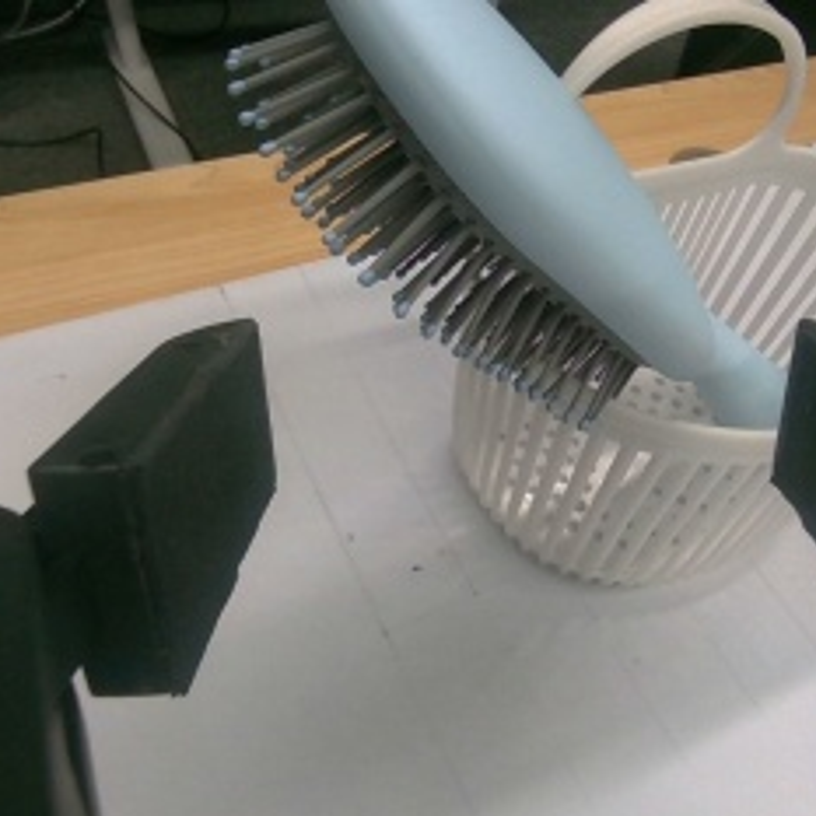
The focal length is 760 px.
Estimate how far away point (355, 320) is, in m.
0.293
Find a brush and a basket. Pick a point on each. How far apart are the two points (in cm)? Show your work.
Brush: pixel (467, 190), depth: about 10.9 cm
Basket: pixel (639, 499), depth: about 19.3 cm
Difference across the image: about 6.7 cm
Depth difference = 19.3 - 10.9 = 8.4 cm
Straight-line distance = sqrt(difference across the image^2 + depth difference^2) = sqrt(6.7^2 + 8.4^2) = 10.7 cm
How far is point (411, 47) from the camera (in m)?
0.102
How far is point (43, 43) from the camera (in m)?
1.438
